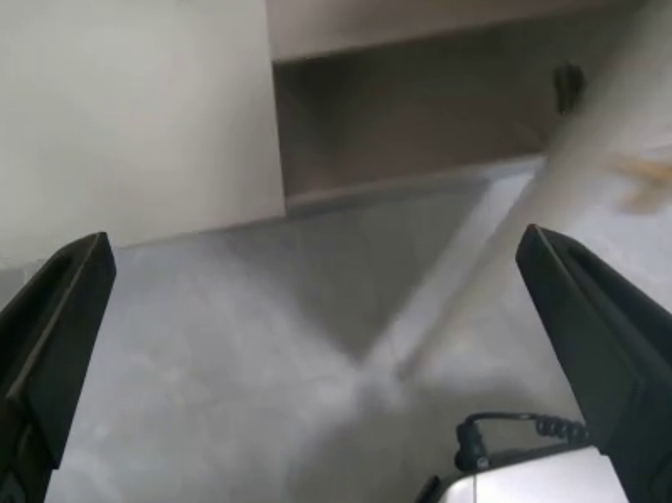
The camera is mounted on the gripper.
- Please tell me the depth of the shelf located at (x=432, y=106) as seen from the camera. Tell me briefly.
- Close to 30.7 in.
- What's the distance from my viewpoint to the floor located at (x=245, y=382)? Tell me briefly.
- Roughly 29.7 in.
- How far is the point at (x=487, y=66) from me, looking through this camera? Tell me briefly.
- Looks like 31.6 in.
